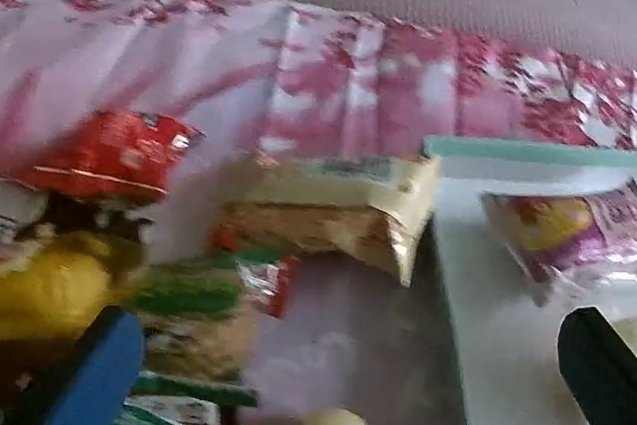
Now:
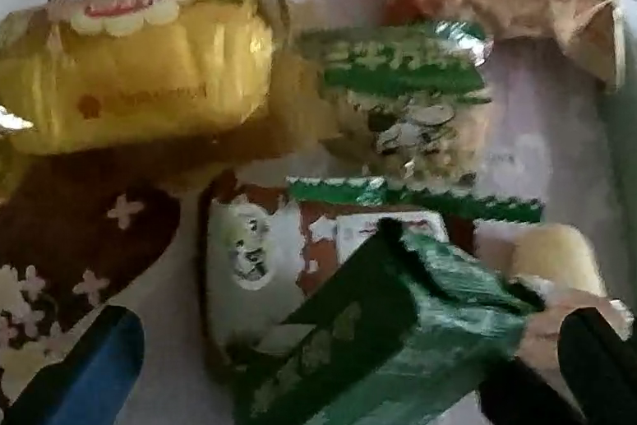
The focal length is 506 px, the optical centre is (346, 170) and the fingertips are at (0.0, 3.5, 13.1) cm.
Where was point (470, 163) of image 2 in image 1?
[232, 363]
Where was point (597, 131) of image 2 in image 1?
[417, 322]
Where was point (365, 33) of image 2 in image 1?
[181, 264]
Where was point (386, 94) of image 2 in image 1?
[161, 314]
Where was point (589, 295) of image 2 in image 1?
out of view
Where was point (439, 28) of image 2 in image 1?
[231, 258]
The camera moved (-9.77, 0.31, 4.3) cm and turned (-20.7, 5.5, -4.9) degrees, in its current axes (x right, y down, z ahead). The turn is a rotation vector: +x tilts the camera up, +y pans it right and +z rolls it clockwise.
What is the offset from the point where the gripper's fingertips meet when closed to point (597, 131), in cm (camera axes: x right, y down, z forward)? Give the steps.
Same point in image 1: (417, 322)
Lens distortion: too large to triangulate
Estimated depth ≈ 19.6 cm
Right of the camera ≈ 10.6 cm
Down from the camera ≈ -1.6 cm
Offset = (right, down, depth) − fingertips = (10.6, -1.6, 19.6) − (0.0, 3.5, 13.1) = (10.6, -5.1, 6.5) cm
Is that point where the fingertips would close? no
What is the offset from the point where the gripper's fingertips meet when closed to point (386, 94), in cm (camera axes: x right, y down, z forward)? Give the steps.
Same point in image 1: (161, 314)
Lens distortion: large, but it has little effect on this depth
With the camera's turn undone = (161, 314) rotated by (20.7, -5.5, 4.9) degrees = (106, 111)
Shift in x = 106 − 386 = -280 px
Pixels from centre = 106 − 346 = -240 px
Depth = (focal length × move right − pixels from centre × move ahead) ÷ shift = (506 × (-9.77) − (-240) × 4.3) ÷ (-280) = (-4943.62 − (-1032)) ÷ (-280) = -3911.62 ÷ (-280) = 14.0 cm
Right of the camera = (x − centre x) × depth ÷ focal length = (386 − 346) × 14.0 ÷ 506 = 1.1 cm
Down from the camera = (y − centre y) × depth ÷ focal length = (94 − 170) × 14.0 ÷ 506 = -2.1 cm
Offset = (right, down, depth) − fingertips = (1.1, -2.1, 14.0) − (0.0, 3.5, 13.1) = (1.1, -5.6, 0.9) cm
Is that point where the fingertips would close? no
